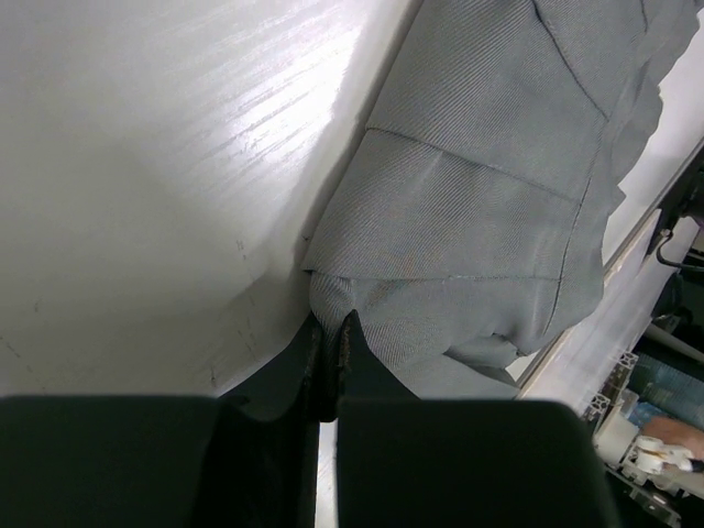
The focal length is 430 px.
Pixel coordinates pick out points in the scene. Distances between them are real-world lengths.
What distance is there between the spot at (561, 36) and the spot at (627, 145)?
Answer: Roughly 0.172 m.
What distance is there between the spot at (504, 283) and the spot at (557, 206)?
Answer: Roughly 0.056 m.
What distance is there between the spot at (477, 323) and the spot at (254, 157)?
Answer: Roughly 0.137 m.
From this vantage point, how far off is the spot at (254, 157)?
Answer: It's about 0.108 m away.
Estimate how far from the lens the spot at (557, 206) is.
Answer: I'd estimate 0.227 m.
